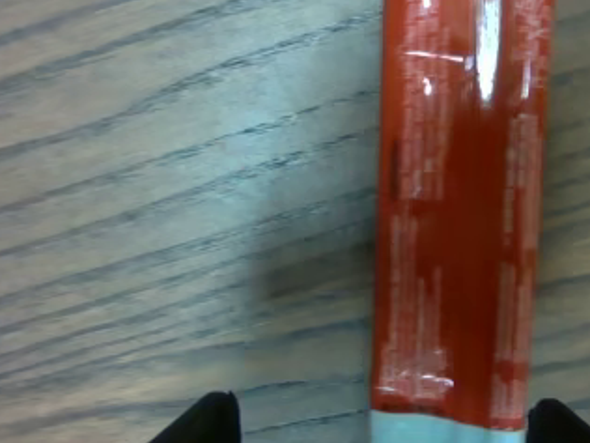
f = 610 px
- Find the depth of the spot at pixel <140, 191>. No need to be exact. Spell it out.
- Twelve centimetres
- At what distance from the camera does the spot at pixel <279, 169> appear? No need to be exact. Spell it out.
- Twelve centimetres
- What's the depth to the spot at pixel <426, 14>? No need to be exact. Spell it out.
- Ten centimetres
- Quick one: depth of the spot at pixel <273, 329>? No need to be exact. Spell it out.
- Twelve centimetres
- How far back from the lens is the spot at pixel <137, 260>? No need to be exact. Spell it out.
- Twelve centimetres
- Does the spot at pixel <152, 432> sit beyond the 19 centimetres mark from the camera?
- No
